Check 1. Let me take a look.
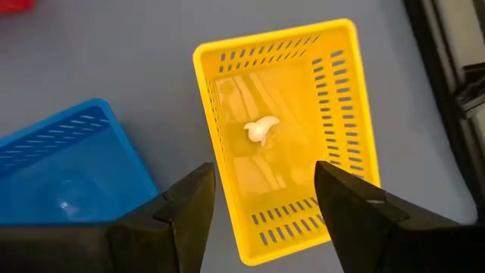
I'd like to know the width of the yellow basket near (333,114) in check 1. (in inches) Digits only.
4.5
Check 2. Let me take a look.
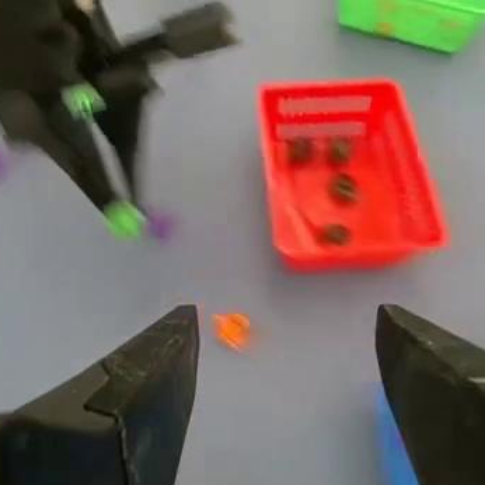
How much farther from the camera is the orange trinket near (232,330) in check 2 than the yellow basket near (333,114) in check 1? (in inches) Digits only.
4.6
